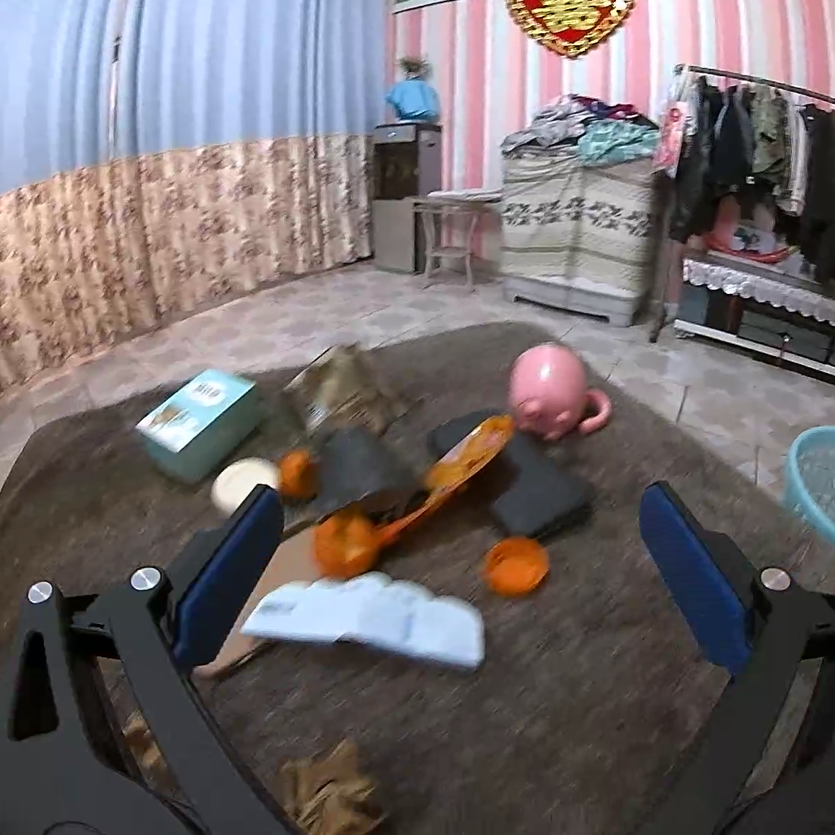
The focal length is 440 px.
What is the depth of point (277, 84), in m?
2.09
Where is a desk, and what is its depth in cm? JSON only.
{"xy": [587, 707], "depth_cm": 18.5}
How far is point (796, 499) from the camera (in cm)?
33.3
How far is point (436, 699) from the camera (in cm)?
19.4
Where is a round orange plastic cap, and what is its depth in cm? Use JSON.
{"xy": [516, 566], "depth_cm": 27.8}
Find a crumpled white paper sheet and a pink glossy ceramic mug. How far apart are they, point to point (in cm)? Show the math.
Crumpled white paper sheet: pixel (367, 615), depth: about 22.2 cm
Pink glossy ceramic mug: pixel (547, 393), depth: about 40.1 cm
Difference in the image plane: about 18.1 cm
Depth difference = 40.1 - 22.2 = 17.9 cm
Straight-line distance = sqrt(difference in the image plane^2 + depth difference^2) = sqrt(18.1^2 + 17.9^2) = 25.5 cm
